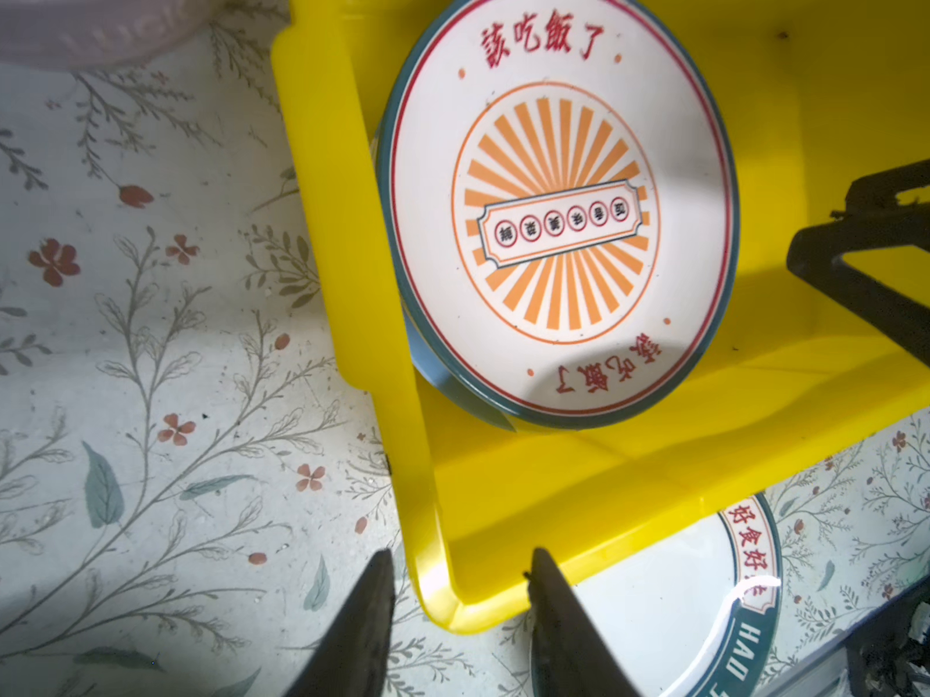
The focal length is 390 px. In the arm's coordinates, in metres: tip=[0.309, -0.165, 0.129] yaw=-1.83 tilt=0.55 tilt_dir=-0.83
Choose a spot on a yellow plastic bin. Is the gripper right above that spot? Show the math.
Yellow plastic bin: at (854, 88)
Going straight down, the gripper lands at: (430, 532)
Error right in the image ≈ 0.306 m
Error up in the image ≈ 0.211 m
Image right, in the arm's axes = (cos(yaw), sin(yaw)) = (cos(-1.83), sin(-1.83)) = (-0.256, -0.967)
Image up, in the arm's axes = (-sin(yaw), cos(yaw)) = (0.967, -0.256)
Move = error right × image right + error up × image up = 0.306 × (-0.256, -0.967) + 0.211 × (0.967, -0.256) = (0.126, -0.350) m
Target = tip + move = (0.309, -0.165) + (0.126, -0.350) = (0.435, -0.515) m
Distance to move = √(0.126² + (-0.350)²) = 0.372 m
Lined up (within 0.02 m)? 0.372 ≥ 0.02, so no
